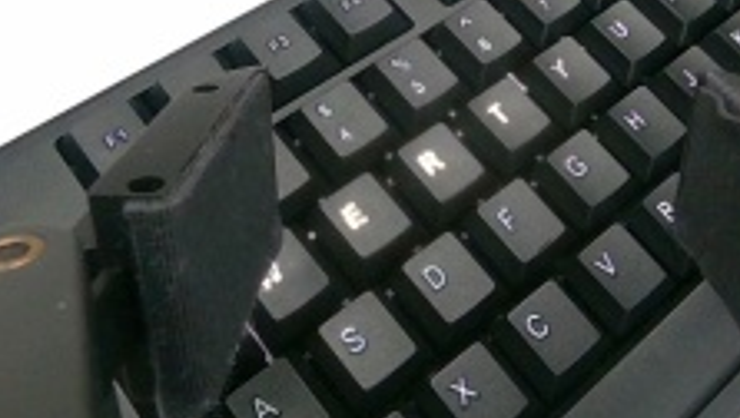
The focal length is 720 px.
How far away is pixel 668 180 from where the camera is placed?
145mm

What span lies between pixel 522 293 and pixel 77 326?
89 mm

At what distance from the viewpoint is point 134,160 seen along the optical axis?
85 mm

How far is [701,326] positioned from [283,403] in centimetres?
7.9

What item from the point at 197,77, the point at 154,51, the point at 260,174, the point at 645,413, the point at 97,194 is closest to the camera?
the point at 97,194

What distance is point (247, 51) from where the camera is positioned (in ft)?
0.498

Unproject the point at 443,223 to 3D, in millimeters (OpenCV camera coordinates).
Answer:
(15, 3, 140)

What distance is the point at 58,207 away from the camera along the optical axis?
0.139 meters

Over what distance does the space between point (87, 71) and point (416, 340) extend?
99mm

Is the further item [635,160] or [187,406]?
[635,160]

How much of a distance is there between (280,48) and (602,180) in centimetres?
7.2

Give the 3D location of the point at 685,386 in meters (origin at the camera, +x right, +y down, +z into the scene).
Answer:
(0.058, 0.033, 0.128)

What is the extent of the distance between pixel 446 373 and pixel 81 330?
7.3 cm

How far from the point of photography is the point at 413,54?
0.153 m

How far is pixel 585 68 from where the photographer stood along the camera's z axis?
154 millimetres

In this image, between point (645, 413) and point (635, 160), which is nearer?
point (645, 413)

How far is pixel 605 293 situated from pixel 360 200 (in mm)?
50

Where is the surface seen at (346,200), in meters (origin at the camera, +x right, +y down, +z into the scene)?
(-0.004, -0.002, 0.138)

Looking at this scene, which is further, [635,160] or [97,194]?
[635,160]

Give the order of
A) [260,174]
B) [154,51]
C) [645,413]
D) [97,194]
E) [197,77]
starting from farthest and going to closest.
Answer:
[154,51]
[197,77]
[645,413]
[260,174]
[97,194]

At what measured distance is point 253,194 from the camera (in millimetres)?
103

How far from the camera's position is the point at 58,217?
0.138 m

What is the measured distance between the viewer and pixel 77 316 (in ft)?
0.227
